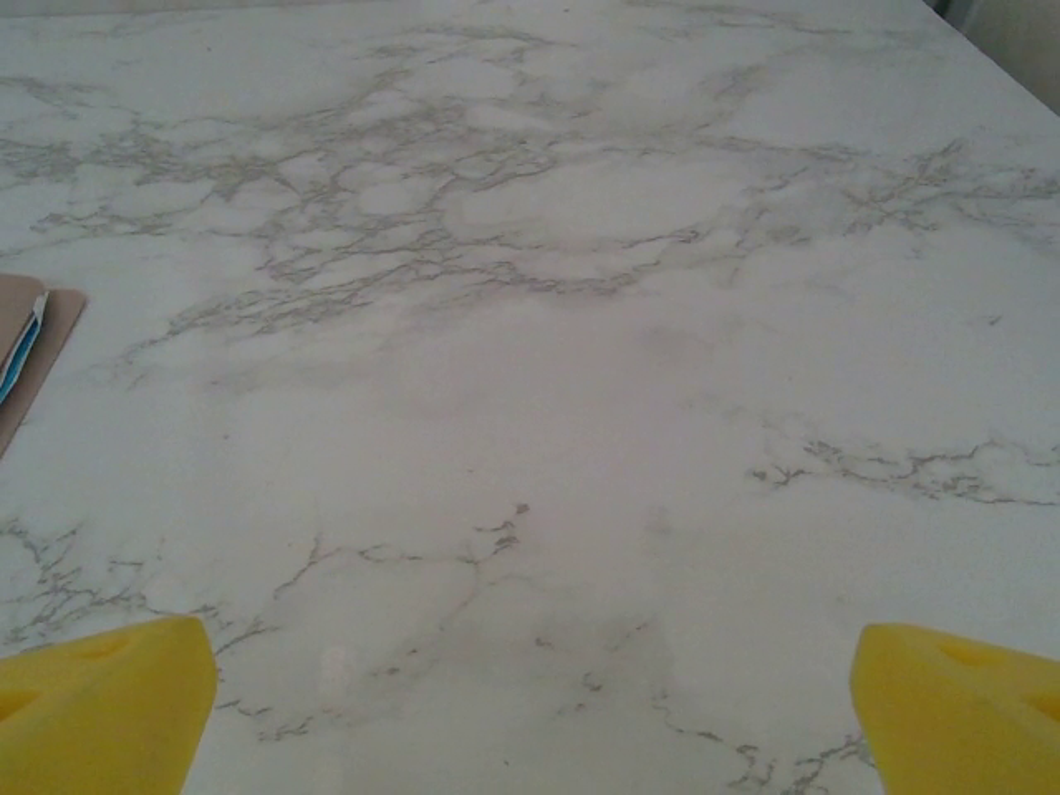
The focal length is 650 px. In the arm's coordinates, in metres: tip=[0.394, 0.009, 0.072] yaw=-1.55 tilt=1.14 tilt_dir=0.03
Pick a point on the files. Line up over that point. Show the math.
Files: at (17, 351)
Where the gripper would land: (536, 751)
Error right in the picture ≈ -0.164 m
Error up in the picture ≈ 0.108 m
Picture right, in the arm's axes = (cos(yaw), sin(yaw)) = (cos(-1.55), sin(-1.55)) = (0.021, -1.000)
Picture up, in the arm's axes = (-sin(yaw), cos(yaw)) = (1.000, 0.021)
Move = error right × picture right + error up × picture up = -0.164 × (0.021, -1.000) + 0.108 × (1.000, 0.021) = (0.105, 0.166) m
Goal = tip + move = (0.394, 0.009) + (0.105, 0.166) = (0.499, 0.175) m
Distance to move = √(0.105² + 0.166²) = 0.196 m
Lined up before moving (within 0.02 m)? 0.196 ≥ 0.02, so no
